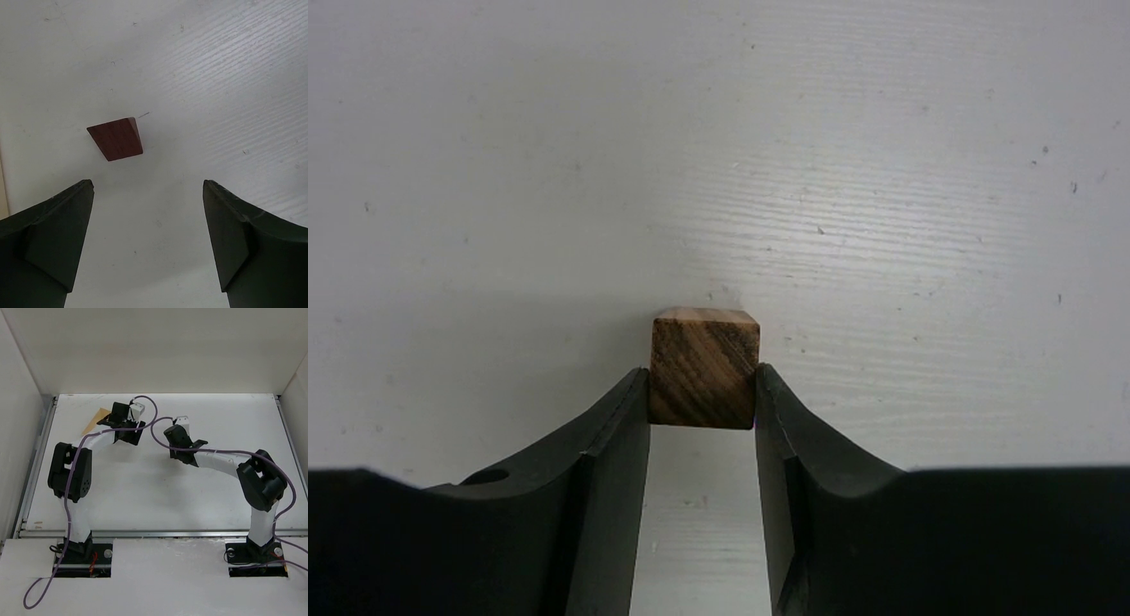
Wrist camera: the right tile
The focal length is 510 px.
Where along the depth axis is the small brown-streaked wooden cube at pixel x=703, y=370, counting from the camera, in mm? 135mm
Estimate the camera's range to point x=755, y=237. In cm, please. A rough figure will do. 19cm
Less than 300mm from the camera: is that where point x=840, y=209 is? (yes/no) yes
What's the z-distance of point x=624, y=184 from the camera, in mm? 191mm
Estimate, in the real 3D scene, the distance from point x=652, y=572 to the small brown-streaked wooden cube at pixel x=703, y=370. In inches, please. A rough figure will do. 4in
